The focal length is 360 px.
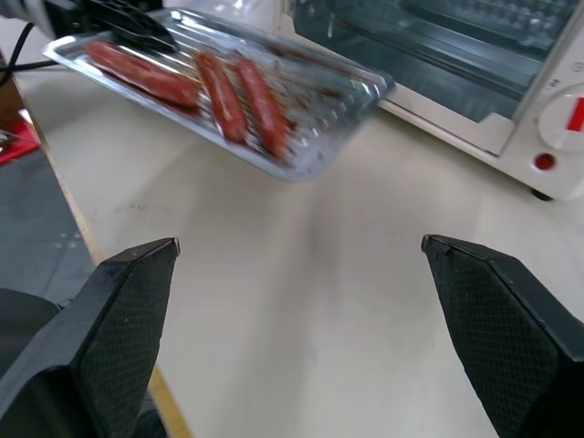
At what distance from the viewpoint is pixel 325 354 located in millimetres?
191

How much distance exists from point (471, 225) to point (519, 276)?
200 mm

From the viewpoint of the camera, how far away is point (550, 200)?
26.6cm

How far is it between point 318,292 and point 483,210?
143 mm

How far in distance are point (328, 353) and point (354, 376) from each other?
0.057 ft

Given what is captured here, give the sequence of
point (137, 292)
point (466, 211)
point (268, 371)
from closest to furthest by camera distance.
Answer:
point (137, 292) → point (268, 371) → point (466, 211)

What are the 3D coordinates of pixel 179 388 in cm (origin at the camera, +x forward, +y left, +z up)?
(18.1, 5.5, -8.6)

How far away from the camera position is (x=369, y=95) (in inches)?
10.99

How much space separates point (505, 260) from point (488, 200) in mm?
221

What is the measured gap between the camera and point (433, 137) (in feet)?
1.060

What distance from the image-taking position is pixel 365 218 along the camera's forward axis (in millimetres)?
255

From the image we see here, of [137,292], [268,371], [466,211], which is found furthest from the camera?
[466,211]

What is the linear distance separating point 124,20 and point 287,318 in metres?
0.274

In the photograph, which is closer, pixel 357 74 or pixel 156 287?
pixel 156 287

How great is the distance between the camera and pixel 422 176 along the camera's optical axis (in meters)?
0.288

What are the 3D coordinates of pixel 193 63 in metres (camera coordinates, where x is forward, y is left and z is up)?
(0.275, 0.072, 0.119)

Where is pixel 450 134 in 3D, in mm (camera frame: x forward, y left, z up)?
(301, -137, 71)

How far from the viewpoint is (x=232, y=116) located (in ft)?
0.748

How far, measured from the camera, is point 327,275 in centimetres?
22.4

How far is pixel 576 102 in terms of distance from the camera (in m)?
0.226

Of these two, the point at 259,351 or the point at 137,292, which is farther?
the point at 259,351

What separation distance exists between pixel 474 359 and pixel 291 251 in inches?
6.49
